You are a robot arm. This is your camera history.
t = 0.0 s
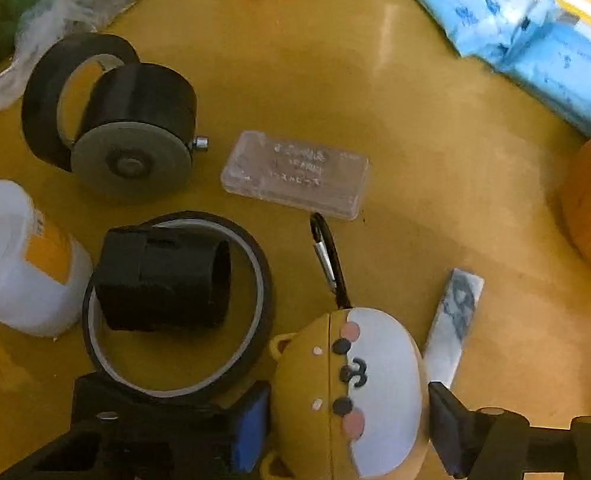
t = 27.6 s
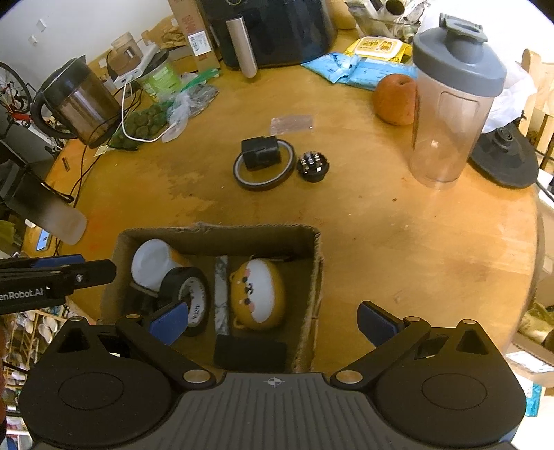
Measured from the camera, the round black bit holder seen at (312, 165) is 30.8 cm away.
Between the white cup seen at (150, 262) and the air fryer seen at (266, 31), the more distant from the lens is the air fryer.
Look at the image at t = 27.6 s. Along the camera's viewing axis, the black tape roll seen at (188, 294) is 26.2 cm out.
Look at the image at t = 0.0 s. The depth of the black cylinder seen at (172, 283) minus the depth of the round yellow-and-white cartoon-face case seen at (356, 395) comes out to 4.4 cm.
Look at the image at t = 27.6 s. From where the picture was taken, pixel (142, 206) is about 39.5 cm away.
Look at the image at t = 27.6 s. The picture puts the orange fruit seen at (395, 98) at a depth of 28.3 cm.
